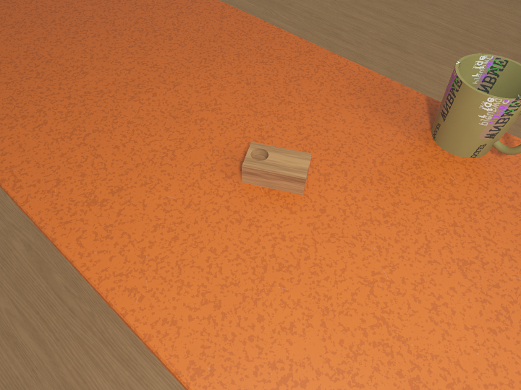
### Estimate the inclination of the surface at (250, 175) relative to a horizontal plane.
90 degrees

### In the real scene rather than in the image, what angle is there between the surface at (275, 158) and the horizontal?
0 degrees

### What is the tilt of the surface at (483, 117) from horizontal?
86 degrees

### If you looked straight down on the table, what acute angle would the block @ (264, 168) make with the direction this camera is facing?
78 degrees

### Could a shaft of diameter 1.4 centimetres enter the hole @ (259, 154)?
yes

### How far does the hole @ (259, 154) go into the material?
1.2 centimetres

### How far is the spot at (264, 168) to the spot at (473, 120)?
25.6 centimetres

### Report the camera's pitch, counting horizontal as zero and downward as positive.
51 degrees

